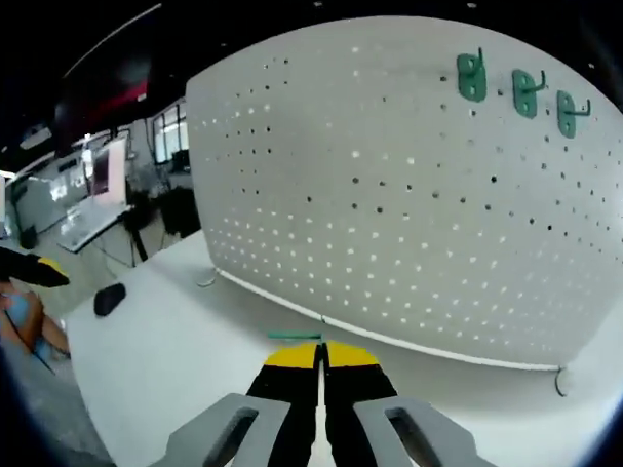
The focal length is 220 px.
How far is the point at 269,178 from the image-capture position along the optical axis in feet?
0.821

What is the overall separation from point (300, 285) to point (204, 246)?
34.0 centimetres

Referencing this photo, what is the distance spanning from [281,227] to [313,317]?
0.143 meters

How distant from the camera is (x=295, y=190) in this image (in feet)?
0.783

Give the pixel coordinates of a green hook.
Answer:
(296, 335)

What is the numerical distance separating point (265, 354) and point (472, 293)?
0.850 ft

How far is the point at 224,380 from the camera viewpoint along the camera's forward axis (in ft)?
0.679

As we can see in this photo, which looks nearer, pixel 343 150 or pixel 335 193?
pixel 343 150

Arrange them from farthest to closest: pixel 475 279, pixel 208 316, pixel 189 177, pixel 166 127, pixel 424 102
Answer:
1. pixel 166 127
2. pixel 189 177
3. pixel 208 316
4. pixel 475 279
5. pixel 424 102

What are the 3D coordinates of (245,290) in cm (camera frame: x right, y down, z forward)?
(-11.7, 10.1, 36.4)

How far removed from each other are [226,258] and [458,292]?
363 millimetres

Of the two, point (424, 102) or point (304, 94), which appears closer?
point (424, 102)

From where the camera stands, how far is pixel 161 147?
14.115ft

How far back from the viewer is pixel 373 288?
23.9cm

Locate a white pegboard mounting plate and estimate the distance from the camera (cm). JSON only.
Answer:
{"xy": [420, 213], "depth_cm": 18.0}

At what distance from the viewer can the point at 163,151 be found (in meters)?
4.357

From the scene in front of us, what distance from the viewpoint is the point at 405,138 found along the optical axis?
0.159 meters

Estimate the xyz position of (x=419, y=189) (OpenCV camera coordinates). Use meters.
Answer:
(0.094, -0.039, 0.171)

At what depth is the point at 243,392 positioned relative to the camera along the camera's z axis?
7.67 inches
